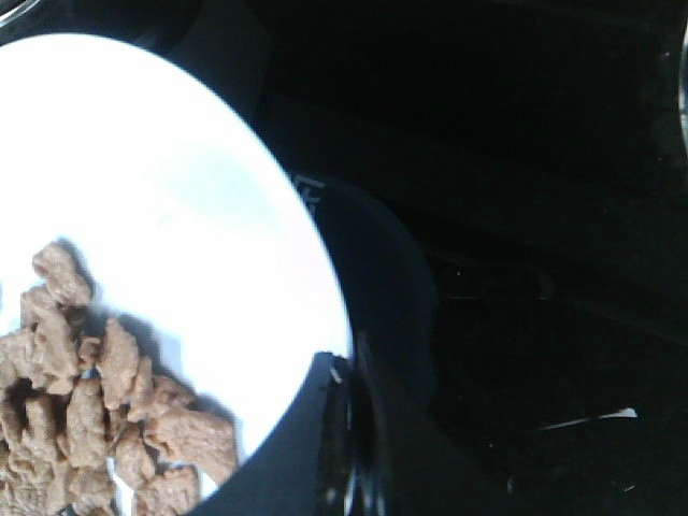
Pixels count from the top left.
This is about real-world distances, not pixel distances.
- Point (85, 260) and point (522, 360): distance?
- 155mm
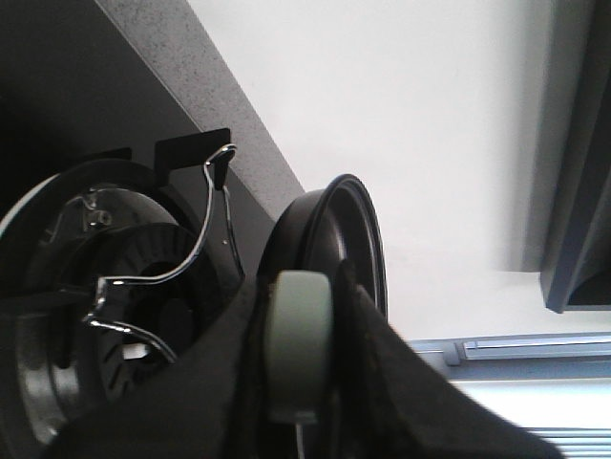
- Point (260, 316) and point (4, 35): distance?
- 193mm
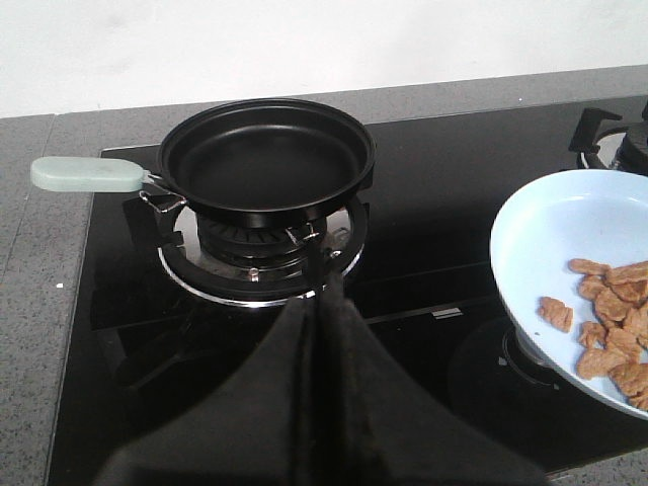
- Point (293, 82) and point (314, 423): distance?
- 597mm
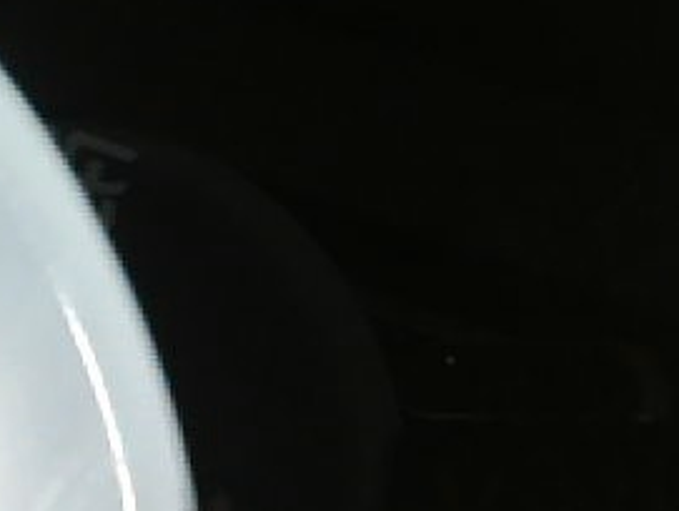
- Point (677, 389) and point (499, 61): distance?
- 57mm
